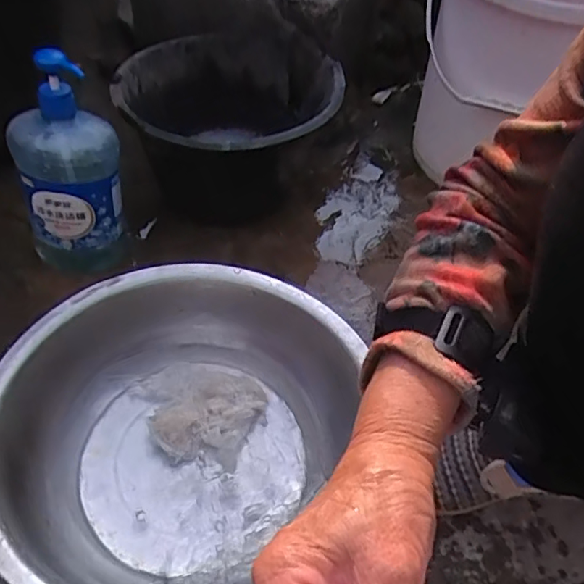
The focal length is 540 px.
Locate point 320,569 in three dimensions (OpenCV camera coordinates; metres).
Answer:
(0.011, 0.108, 0.211)

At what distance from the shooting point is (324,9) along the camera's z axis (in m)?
0.773

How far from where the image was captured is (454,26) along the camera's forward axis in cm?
68.6

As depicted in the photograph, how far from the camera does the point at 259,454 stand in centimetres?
54.8

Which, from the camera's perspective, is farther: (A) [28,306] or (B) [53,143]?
(A) [28,306]

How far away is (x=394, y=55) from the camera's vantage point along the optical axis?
970 mm

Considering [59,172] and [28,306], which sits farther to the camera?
[28,306]

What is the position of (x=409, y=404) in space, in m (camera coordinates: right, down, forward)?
(0.059, 0.057, 0.271)

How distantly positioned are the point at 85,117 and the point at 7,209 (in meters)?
0.247

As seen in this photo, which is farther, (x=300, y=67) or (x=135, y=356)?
(x=300, y=67)

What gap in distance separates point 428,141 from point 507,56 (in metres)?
0.210

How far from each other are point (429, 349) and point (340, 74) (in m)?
0.550

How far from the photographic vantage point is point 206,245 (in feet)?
2.509

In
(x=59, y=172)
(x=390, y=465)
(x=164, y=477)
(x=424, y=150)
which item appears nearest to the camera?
(x=390, y=465)

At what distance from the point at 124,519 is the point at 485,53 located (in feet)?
2.155

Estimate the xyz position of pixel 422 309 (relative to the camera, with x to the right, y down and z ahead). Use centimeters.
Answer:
(7.5, 1.0, 31.1)

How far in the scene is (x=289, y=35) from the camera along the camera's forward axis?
848 millimetres

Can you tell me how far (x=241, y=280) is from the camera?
1.974ft

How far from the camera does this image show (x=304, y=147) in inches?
27.88

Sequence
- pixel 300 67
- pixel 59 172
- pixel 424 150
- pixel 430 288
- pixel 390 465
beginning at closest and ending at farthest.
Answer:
pixel 390 465, pixel 430 288, pixel 59 172, pixel 300 67, pixel 424 150

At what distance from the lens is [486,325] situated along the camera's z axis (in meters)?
0.303

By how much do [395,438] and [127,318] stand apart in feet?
1.329

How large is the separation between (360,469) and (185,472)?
341mm
